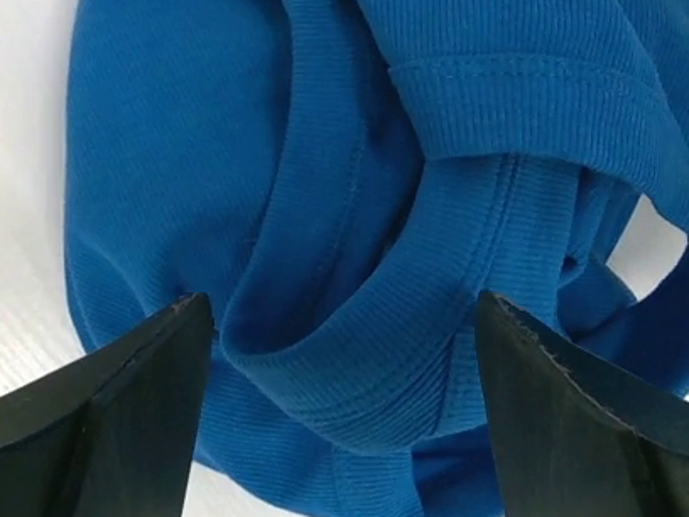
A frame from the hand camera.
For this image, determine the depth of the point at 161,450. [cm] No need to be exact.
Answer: 11
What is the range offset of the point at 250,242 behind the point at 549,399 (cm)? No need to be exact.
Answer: 9
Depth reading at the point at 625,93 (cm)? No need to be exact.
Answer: 15
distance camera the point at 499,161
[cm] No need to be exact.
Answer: 16
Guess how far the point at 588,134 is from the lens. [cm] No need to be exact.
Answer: 15
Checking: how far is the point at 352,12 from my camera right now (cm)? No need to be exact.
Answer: 18
